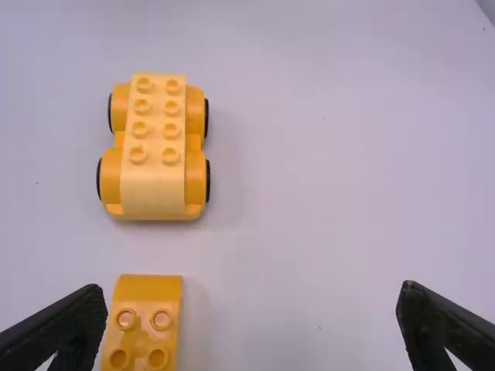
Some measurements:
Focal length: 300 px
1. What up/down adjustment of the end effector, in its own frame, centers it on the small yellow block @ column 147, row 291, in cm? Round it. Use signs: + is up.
-4
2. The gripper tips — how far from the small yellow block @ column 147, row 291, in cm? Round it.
7
